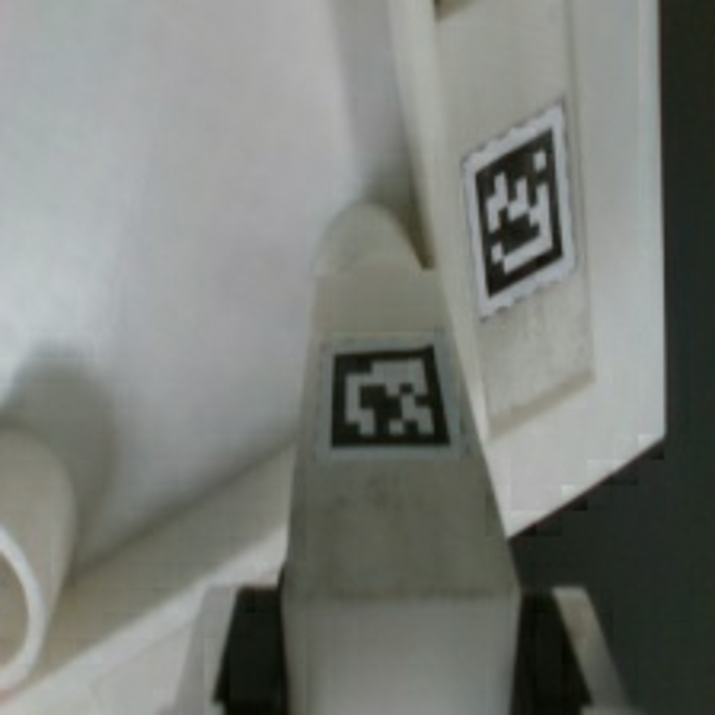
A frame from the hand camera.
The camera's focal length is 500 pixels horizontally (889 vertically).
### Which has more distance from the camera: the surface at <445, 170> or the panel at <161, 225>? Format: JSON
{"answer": "panel at <161, 225>"}

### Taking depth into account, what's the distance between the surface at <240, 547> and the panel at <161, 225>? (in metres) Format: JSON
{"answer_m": 0.056}

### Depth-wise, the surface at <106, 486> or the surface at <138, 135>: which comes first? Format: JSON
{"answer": "surface at <138, 135>"}

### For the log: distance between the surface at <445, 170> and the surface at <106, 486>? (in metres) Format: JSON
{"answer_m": 0.118}

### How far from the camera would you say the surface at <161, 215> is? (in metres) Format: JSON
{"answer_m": 0.143}

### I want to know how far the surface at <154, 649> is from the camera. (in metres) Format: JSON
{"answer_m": 0.145}

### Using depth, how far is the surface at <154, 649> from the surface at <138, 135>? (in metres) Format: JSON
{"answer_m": 0.081}

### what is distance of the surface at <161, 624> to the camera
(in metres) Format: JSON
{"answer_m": 0.144}

